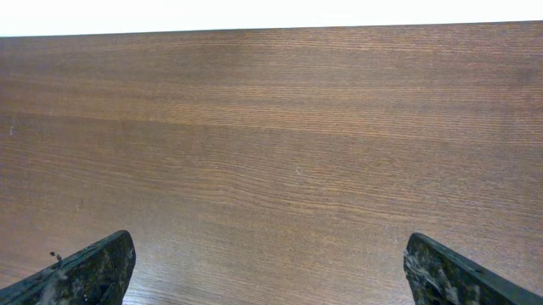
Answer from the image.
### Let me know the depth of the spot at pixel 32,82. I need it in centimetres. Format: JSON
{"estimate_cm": 49.9}

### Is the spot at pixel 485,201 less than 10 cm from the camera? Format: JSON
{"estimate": false}

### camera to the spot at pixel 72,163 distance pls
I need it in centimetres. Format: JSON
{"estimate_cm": 44.7}

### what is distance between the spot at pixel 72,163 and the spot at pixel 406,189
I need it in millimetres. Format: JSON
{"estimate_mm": 499}

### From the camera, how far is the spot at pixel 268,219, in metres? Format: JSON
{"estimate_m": 0.353}

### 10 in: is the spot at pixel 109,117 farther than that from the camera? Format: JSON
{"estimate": true}

